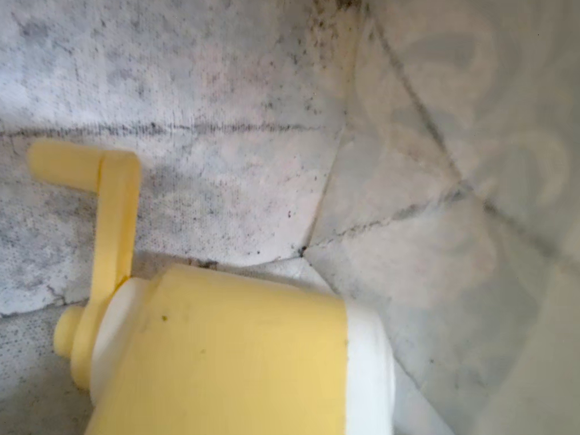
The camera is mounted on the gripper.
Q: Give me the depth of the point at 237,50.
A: 12.0 centimeters
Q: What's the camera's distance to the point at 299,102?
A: 13.6 centimeters
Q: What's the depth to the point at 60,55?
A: 9.6 centimeters
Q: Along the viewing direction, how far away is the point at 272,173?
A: 13.7 centimeters
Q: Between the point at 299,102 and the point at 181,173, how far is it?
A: 4.6 centimeters
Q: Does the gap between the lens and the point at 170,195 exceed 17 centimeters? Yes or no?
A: No
